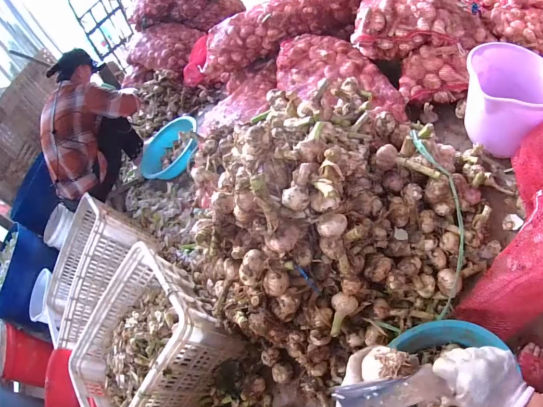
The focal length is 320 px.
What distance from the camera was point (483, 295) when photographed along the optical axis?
52.2 centimetres

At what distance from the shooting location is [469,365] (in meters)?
0.254

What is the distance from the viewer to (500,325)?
49.9 centimetres

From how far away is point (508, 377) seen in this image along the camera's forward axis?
0.763 feet

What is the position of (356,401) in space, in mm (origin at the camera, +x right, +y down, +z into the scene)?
(76, 199, 270)

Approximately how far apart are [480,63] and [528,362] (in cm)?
77.8

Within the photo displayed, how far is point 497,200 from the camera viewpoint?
68.9 centimetres

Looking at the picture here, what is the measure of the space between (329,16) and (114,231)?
113.3 cm

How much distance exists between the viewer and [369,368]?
1.045 feet

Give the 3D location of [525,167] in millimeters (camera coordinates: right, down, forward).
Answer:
(582, -107, 575)

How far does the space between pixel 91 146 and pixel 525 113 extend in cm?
156.8

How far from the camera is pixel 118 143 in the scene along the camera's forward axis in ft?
4.696

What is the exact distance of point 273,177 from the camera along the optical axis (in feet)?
2.077

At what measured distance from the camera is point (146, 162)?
155.1 cm

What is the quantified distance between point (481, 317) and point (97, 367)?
112.2 centimetres

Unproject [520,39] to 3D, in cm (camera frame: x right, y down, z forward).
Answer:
(82.8, -64.7, 78.2)

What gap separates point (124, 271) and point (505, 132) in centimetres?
109.0
